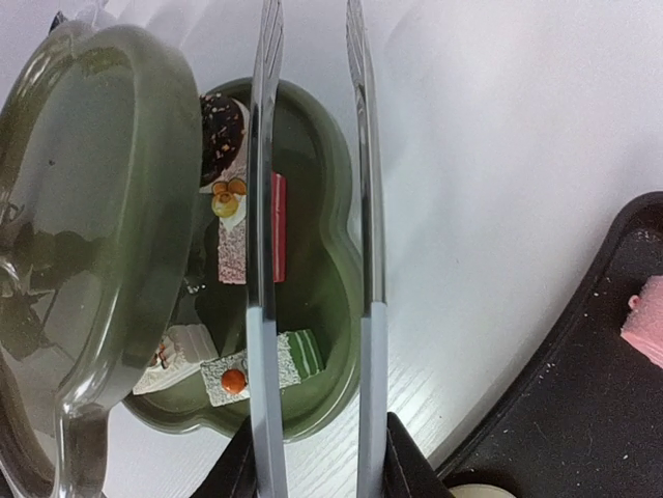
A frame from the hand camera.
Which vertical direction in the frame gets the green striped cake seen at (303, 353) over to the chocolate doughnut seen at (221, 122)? Up.
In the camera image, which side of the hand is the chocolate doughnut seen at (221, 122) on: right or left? Left.
